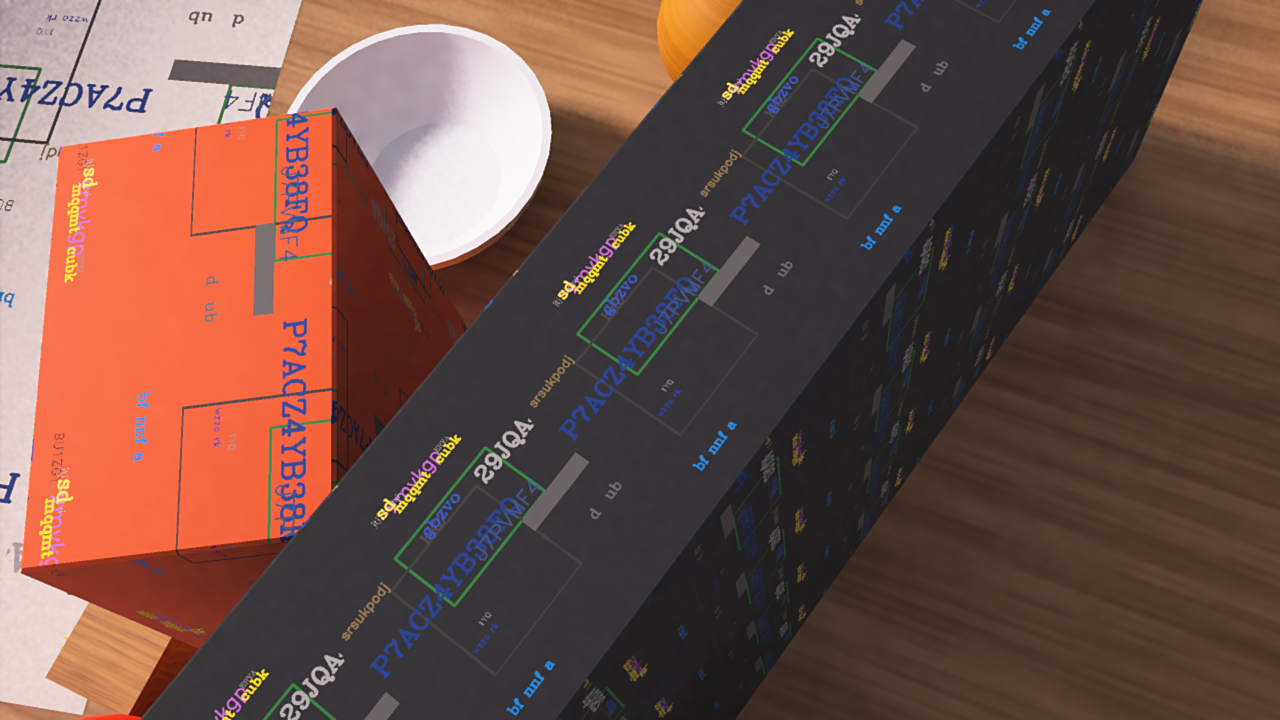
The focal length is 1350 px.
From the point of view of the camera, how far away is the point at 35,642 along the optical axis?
17.06 inches

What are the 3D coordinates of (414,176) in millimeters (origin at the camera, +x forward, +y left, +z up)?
(478, 80, 65)

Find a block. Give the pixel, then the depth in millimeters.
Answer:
(118, 662), 397 millimeters

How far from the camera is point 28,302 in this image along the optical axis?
0.482m

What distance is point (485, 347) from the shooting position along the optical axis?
240 millimetres

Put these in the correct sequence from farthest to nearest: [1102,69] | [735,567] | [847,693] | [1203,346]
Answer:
[1203,346] > [847,693] > [1102,69] > [735,567]

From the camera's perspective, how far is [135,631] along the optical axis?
40.0 cm

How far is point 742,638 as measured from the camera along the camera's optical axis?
1.059 ft

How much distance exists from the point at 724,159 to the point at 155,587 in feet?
0.482

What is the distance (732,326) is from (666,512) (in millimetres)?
35

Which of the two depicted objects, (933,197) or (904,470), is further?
(904,470)

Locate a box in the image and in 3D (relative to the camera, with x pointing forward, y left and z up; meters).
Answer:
(215, 357), at (0.273, 0.086, 0.001)

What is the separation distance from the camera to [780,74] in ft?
0.835

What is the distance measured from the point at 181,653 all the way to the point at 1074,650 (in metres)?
0.266

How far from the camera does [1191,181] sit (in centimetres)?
44.7

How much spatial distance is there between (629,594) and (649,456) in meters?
0.024

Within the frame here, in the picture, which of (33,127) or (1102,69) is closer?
(1102,69)

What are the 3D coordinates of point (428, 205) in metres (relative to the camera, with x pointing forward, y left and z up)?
(0.473, 0.074, 0.054)

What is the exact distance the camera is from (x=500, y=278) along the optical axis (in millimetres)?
463
